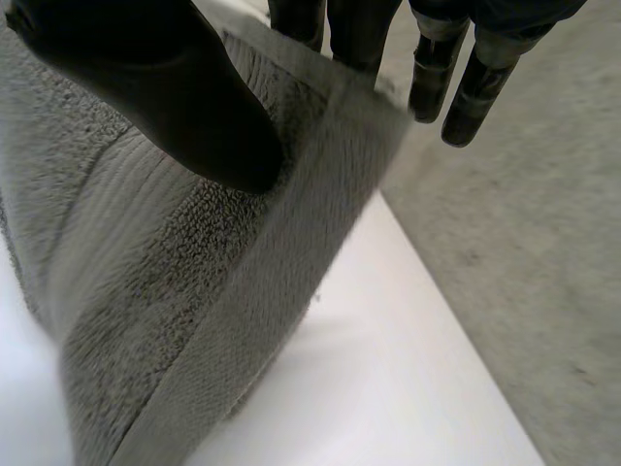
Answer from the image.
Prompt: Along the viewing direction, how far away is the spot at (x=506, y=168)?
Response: 585 mm

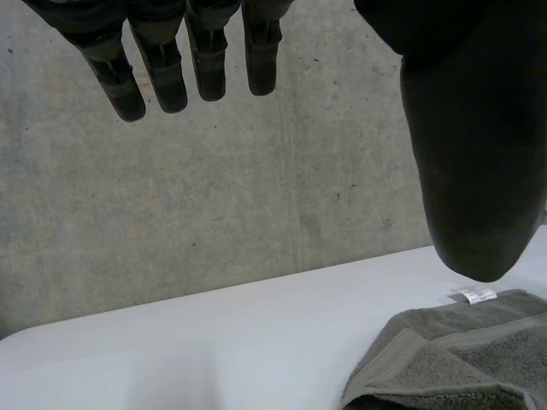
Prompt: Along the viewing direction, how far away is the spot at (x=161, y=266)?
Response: 651 mm

